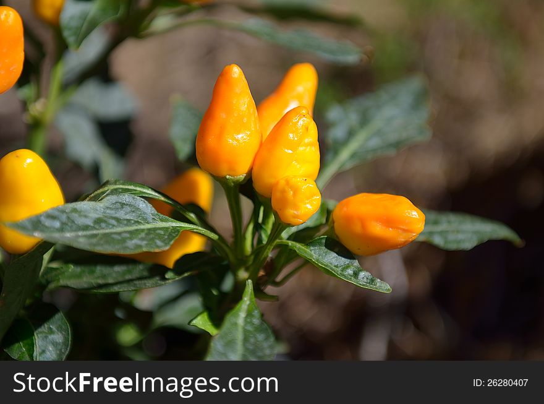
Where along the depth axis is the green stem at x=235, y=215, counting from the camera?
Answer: 221 millimetres
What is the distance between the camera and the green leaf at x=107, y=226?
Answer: 194 millimetres
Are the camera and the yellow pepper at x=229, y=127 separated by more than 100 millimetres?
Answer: yes
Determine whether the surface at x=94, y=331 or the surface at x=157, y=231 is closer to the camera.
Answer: the surface at x=157, y=231
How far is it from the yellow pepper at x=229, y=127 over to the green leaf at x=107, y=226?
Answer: 36 millimetres
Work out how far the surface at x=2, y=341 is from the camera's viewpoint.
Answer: 219 millimetres
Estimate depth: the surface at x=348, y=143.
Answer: 272 millimetres
